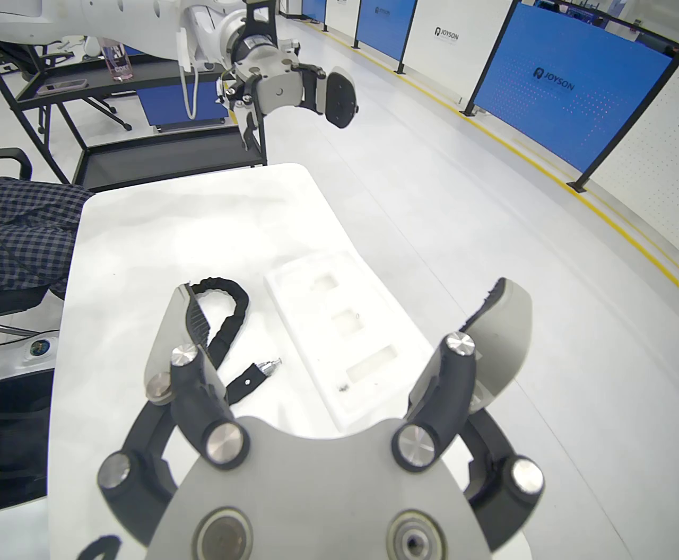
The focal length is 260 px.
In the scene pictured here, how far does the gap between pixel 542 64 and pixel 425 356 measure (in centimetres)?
288.2

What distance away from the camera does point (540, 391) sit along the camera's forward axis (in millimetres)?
1020

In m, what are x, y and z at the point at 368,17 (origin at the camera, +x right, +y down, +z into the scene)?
(0.522, -3.453, 3.250)

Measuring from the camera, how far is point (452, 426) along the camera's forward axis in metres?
0.065

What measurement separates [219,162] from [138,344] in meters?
0.904

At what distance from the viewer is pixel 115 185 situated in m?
0.956

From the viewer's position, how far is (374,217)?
1580 mm

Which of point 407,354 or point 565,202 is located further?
point 565,202

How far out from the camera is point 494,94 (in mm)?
2346

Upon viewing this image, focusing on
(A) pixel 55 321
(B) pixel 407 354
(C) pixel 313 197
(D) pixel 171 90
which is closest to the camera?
(B) pixel 407 354

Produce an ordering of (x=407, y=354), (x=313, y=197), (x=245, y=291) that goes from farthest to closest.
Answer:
(x=313, y=197) > (x=245, y=291) > (x=407, y=354)

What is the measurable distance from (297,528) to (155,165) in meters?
1.341

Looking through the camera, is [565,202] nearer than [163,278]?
No

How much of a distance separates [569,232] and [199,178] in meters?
2.286

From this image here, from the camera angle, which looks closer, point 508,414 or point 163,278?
point 163,278

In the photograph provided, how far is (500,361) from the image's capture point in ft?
0.244

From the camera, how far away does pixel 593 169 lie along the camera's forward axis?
1866 mm

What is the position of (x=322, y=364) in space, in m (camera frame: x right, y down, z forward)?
(-0.015, 0.156, 0.411)

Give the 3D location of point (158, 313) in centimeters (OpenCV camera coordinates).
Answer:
(-32.4, 8.2, 46.5)

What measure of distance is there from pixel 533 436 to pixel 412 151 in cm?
203.0

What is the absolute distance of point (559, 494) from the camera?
796 millimetres

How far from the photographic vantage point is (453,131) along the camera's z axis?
7.850ft

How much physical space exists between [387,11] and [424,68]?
0.941m
